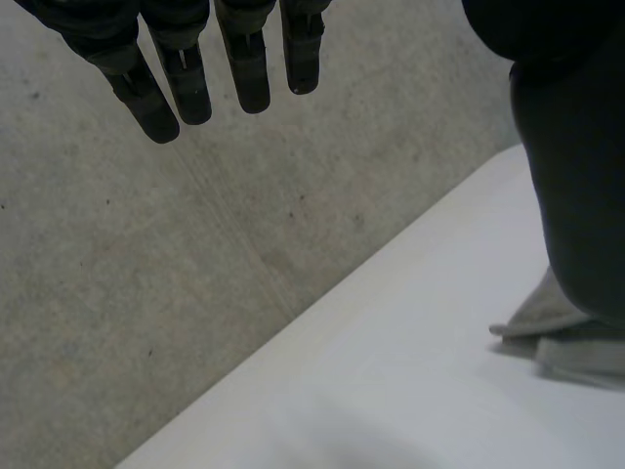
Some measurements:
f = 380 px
| the spot at pixel 197,291 z distance from camera | 60 centimeters |
| distance from the spot at pixel 125,228 to the spot at pixel 197,291 | 14 centimeters |
| the spot at pixel 125,228 camera distance | 56 centimeters |
| farther target (the spot at pixel 158,163, the spot at pixel 396,231) | The spot at pixel 396,231 |
| depth at the spot at pixel 6,290 | 49 centimeters |
| depth reading for the spot at pixel 22,124 | 52 centimeters |
